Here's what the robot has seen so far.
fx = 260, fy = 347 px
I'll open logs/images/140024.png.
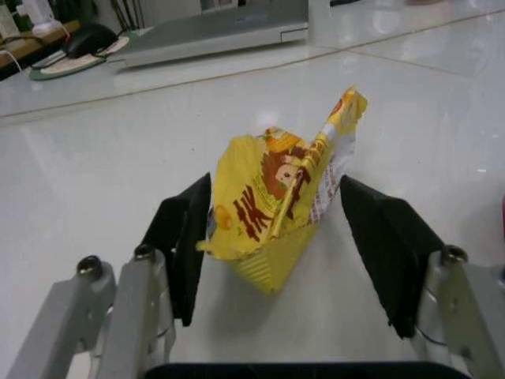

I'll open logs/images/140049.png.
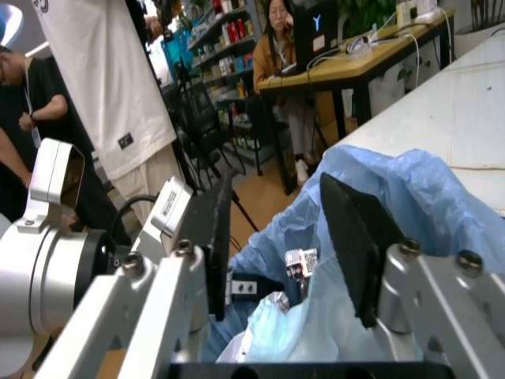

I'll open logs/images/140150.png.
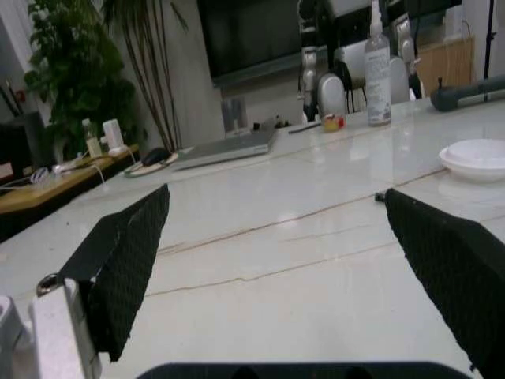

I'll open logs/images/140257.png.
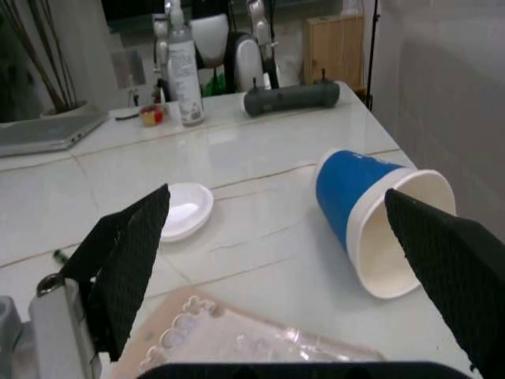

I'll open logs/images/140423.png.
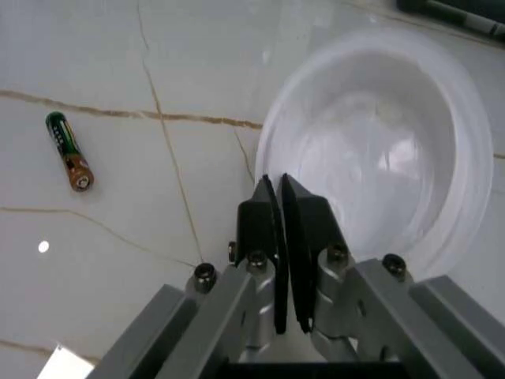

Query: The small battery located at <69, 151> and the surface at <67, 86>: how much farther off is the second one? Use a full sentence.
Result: In this image, the surface at <67, 86> is behind the small battery located at <69, 151> by roughly 4.0cm.
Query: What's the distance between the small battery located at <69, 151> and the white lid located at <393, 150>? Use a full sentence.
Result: The actual distance between the small battery located at <69, 151> and the white lid located at <393, 150> is close to 17.2cm.
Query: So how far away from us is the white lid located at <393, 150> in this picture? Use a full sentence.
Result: The picture puts the white lid located at <393, 150> at a depth of 14.0cm.
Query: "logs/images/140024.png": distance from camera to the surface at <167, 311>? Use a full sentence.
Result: From where the picture was taken, the surface at <167, 311> is about 7.7cm away.
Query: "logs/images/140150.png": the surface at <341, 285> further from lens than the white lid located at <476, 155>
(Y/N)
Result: N
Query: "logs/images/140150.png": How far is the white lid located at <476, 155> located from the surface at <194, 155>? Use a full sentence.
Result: The actual distance between the white lid located at <476, 155> and the surface at <194, 155> is close to 66.2cm.
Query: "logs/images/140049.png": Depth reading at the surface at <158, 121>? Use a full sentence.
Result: The estimated depth of the surface at <158, 121> from the camera is 95.9cm.
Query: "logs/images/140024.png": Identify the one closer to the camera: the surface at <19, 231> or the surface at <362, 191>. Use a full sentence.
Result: Out of the surface at <19, 231> and the surface at <362, 191>, closest to the camera is the surface at <362, 191>.
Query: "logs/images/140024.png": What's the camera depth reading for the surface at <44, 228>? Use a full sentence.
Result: The surface at <44, 228> is at a depth of 17.8cm.
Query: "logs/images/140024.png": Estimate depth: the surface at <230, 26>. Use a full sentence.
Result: From the lens, the surface at <230, 26> is about 38.4cm away.
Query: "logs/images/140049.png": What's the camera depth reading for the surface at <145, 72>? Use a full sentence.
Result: The picture puts the surface at <145, 72> at a depth of 94.1cm.
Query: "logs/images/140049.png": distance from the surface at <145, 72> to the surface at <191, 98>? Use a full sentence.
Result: A straight line from the surface at <145, 72> to the surface at <191, 98> would be 282.9cm long.
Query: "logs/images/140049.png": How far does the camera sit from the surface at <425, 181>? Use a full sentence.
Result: Along the camera's viewing axis, the surface at <425, 181> is 16.3cm out.
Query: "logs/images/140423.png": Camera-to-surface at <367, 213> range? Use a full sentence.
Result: The distance between the lens and the surface at <367, 213> is 13.6cm.
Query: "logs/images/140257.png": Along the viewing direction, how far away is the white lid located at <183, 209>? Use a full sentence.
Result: The depth at the white lid located at <183, 209> is 33.8cm.
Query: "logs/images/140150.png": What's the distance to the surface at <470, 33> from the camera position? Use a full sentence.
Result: The z-distance from the camera to the surface at <470, 33> is 178.0cm.
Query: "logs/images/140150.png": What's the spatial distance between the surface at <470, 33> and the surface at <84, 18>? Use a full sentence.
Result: The 3D distance between the surface at <470, 33> and the surface at <84, 18> comes to 315.1cm.
